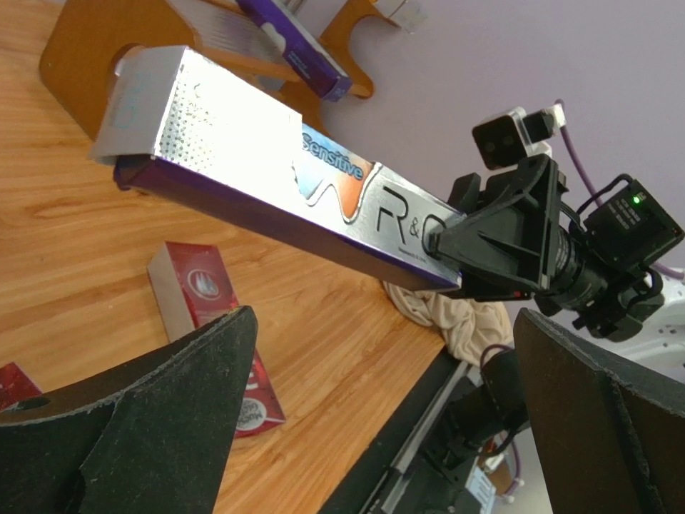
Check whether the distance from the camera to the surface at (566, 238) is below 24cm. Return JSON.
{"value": false}
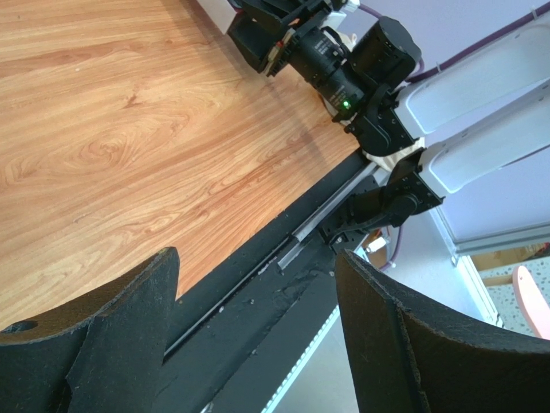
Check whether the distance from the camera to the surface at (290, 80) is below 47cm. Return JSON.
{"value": false}
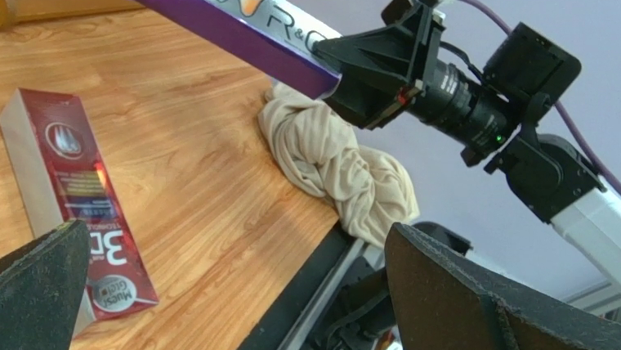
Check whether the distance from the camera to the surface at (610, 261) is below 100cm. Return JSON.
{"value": true}
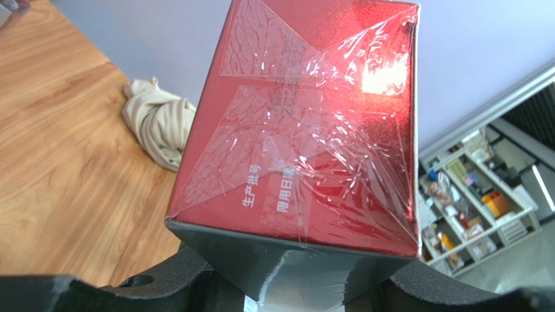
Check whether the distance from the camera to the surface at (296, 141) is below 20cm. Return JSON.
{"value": true}
